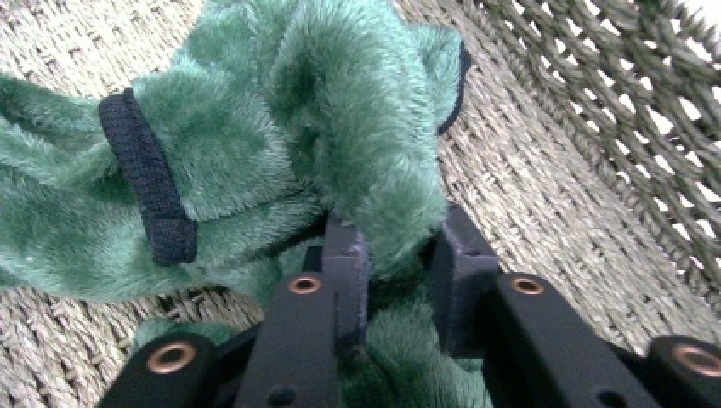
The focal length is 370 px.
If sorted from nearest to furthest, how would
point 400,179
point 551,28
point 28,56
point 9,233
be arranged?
point 400,179 < point 9,233 < point 551,28 < point 28,56

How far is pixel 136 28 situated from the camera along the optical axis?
6.75 inches

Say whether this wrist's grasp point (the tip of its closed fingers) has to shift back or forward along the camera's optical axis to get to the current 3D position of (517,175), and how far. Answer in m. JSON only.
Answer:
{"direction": "forward", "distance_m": 0.047}

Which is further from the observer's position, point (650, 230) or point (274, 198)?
point (650, 230)

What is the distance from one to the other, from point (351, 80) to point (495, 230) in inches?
3.88

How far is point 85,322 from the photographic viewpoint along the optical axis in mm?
149

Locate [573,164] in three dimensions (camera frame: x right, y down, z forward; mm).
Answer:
(94, -18, 162)

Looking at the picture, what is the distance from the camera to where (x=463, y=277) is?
7.6cm

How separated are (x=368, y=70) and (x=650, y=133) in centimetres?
11.2

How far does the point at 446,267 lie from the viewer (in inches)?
3.19

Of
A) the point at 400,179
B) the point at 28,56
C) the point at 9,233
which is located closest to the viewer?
the point at 400,179

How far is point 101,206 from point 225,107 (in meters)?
0.061

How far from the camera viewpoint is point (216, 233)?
11.1cm

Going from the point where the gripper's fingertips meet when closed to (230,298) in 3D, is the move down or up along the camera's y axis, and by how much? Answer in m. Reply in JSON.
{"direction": "down", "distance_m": 0.029}

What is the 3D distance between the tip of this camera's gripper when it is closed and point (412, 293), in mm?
23

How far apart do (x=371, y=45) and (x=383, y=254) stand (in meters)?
0.051

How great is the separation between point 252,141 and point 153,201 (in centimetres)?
3.3

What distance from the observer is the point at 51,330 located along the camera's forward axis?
14.8 centimetres

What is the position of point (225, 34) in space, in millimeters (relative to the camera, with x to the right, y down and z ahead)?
(-37, -46, 100)

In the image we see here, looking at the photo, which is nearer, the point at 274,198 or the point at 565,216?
the point at 274,198

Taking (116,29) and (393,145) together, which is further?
(116,29)

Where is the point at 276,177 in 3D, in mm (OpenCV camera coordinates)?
(-23, -7, 101)

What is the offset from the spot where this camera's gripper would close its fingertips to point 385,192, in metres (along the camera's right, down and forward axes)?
(-0.004, -0.010, -0.024)

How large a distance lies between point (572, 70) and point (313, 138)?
11.5cm

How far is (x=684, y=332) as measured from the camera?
0.492ft

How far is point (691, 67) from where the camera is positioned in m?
0.105

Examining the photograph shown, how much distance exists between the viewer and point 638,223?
158 mm
